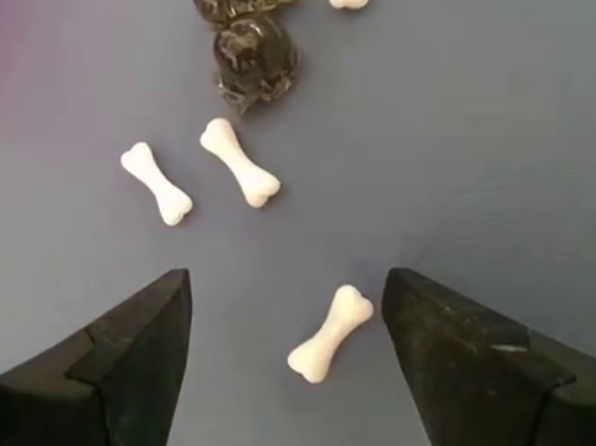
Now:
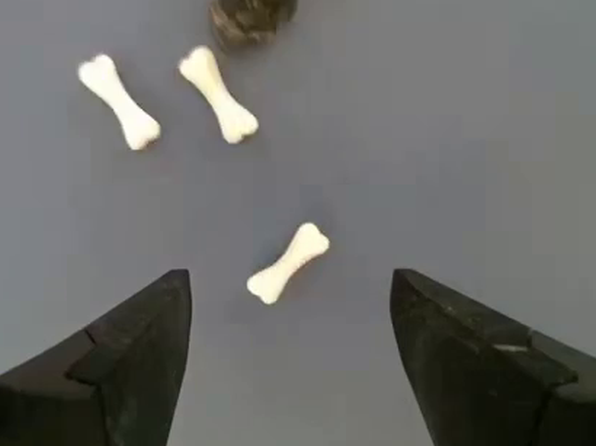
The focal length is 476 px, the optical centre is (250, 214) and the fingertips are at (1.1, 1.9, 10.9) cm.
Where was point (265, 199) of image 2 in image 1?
[299, 264]
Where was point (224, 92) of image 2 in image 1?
[242, 157]
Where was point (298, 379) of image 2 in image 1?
out of view
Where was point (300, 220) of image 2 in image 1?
[337, 283]
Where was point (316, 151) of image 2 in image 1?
[346, 204]
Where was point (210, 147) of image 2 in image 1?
[241, 214]
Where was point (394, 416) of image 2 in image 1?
out of view
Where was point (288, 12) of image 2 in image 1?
[286, 66]
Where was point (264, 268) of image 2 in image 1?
[305, 341]
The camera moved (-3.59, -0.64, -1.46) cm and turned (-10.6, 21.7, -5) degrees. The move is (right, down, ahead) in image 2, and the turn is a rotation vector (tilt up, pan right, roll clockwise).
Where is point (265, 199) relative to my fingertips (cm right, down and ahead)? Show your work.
Same point in image 1: (299, 264)
Lens distortion: small
With the camera's turn undone = (299, 264) rotated by (10.6, -21.7, 5) degrees = (114, 171)
Parallax in x = 114 - 265 = -151 px
Pixels from centre = 114 - 250 = -136 px
Depth = (focal length * move right - pixels from centre * move ahead) / parallax = (476 * (-3.59) - (-136) * (-1.46)) / (-151) = (-1708.84 - 198.56) / (-151) = -1907.4 / (-151) = 12.6 cm
Right of the camera = (x - centre x) * depth / focal length = (265 - 250) * 12.6 / 476 = 0.4 cm
Down from the camera = (y - centre y) * depth / focal length = (199 - 214) * 12.6 / 476 = -0.4 cm
From the fingertips = (right, down, depth) - fingertips = (0.4, -0.4, 12.6) - (1.1, 1.9, 10.9) = (-0.7, -2.3, 1.7) cm
If I closed now, would that point be between the fingertips? no
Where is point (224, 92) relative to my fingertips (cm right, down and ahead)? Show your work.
Same point in image 1: (242, 157)
Lens distortion: small
With the camera's turn undone = (242, 157) rotated by (10.6, -21.7, 5) degrees = (56, 46)
Parallax in x = 56 - 224 = -168 px
Pixels from centre = 56 - 250 = -194 px
Depth = (focal length * move right - pixels from centre * move ahead) / parallax = (476 * (-3.59) - (-194) * (-1.46)) / (-168) = (-1708.84 - 283.24) / (-168) = -1992.08 / (-168) = 11.9 cm
Right of the camera = (x - centre x) * depth / focal length = (224 - 250) * 11.9 / 476 = -0.7 cm
Down from the camera = (y - centre y) * depth / focal length = (92 - 214) * 11.9 / 476 = -3.0 cm
From the fingertips = (right, down, depth) - fingertips = (-0.7, -3.0, 11.9) - (1.1, 1.9, 10.9) = (-1.8, -4.9, 1.0) cm
If I closed now, would that point be between the fingertips? no
